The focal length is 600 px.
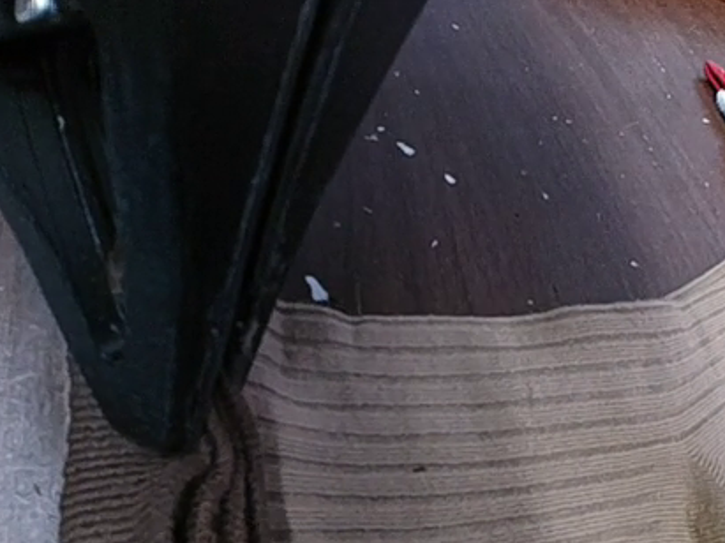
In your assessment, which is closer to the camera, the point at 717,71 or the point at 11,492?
the point at 11,492

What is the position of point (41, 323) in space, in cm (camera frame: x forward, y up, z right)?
(11.5, -1.0, -6.9)

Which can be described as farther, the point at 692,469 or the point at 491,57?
the point at 491,57

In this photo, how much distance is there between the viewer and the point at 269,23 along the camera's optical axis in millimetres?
52

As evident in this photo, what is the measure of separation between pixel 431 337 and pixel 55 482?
0.286ft

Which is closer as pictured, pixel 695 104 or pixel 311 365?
pixel 311 365

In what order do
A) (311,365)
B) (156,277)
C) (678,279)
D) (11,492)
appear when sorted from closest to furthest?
(156,277), (11,492), (311,365), (678,279)

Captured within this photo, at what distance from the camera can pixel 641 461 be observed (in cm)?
12.8

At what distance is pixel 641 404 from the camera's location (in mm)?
138

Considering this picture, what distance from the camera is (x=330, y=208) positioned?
152 mm

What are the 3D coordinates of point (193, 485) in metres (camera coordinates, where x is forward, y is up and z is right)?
(0.085, -0.033, -0.026)

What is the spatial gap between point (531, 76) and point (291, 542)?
185 millimetres

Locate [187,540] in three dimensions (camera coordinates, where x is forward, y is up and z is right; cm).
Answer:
(8.1, -4.0, -2.6)

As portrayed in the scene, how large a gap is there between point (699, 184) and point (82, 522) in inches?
9.05

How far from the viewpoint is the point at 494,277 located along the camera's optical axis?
15.3cm

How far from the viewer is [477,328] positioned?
142 millimetres

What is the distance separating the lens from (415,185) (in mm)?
164

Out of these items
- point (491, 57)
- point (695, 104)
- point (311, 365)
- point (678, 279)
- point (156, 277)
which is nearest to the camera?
point (156, 277)

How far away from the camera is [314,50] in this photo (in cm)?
6.2

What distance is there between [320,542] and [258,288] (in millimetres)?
53

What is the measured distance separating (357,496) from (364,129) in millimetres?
106

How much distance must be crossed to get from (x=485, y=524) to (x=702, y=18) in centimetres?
36.8

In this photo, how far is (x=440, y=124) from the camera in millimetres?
182
